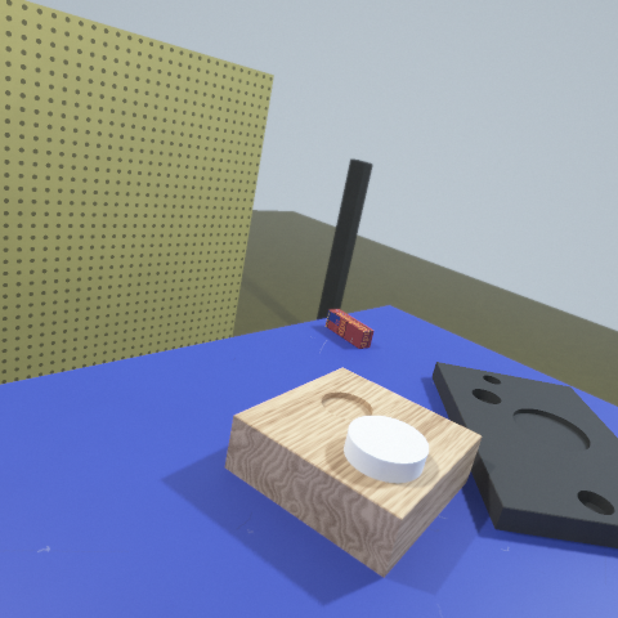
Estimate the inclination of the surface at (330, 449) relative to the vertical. around 90°
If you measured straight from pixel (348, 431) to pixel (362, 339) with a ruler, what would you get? around 22 centimetres
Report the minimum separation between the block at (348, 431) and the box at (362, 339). around 12 centimetres
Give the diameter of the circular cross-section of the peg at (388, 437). around 4 centimetres
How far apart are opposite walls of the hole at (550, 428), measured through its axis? around 5 centimetres
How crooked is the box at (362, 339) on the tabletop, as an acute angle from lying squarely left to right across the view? around 54°
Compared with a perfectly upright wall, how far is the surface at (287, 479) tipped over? around 0°
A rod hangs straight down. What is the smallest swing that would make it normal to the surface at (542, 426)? around 0°
